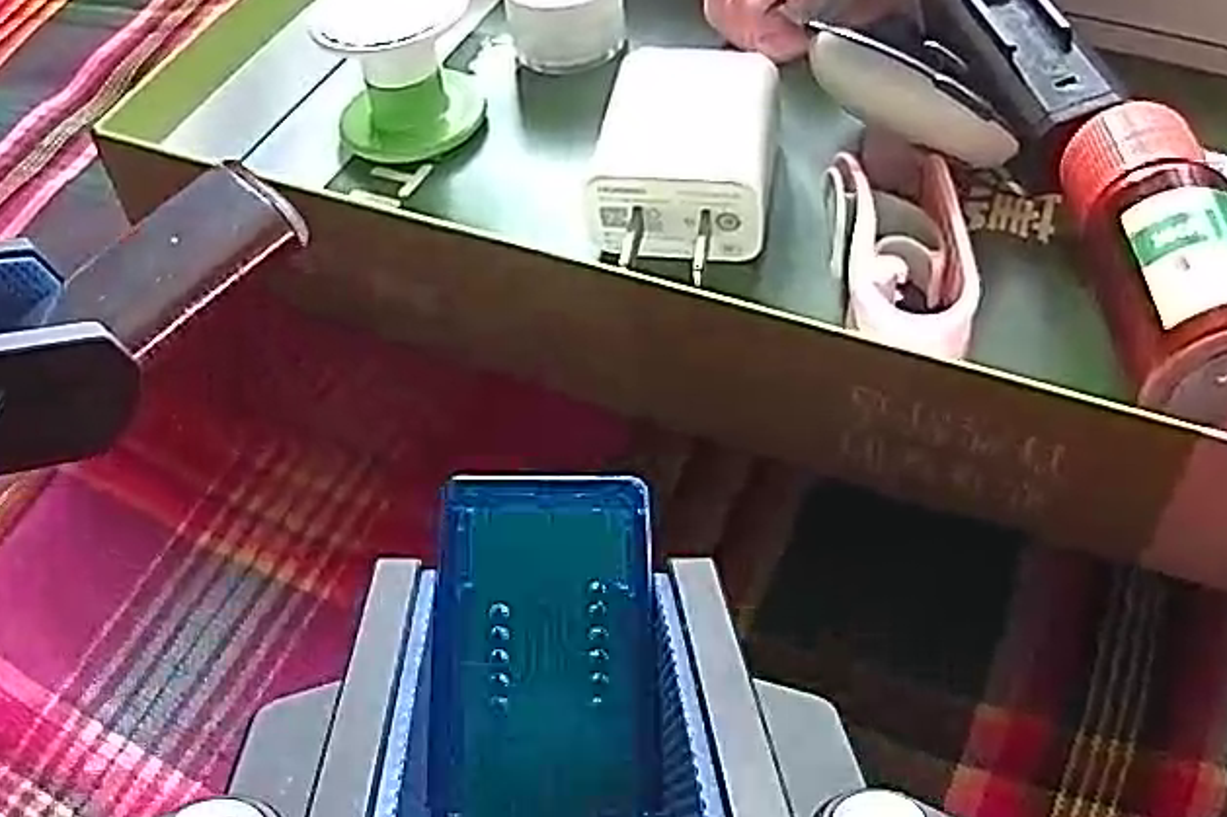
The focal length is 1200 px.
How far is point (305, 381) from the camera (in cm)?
22.4
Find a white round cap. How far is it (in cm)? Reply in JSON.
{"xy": [564, 2], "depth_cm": 26.3}
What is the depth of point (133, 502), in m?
0.211
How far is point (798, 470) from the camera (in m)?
0.191
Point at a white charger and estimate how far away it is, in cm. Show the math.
Pixel: (685, 160)
Endpoints: (595, 148), (770, 173)
Size in pixels = sqrt((770 - 595)^2 + (173 - 148)^2) = 177 px
Physical size ≈ 3.3 cm
Depth = focal length * physical size / size in pixels = 1200 * 3.3 / 177 = 22.4 cm
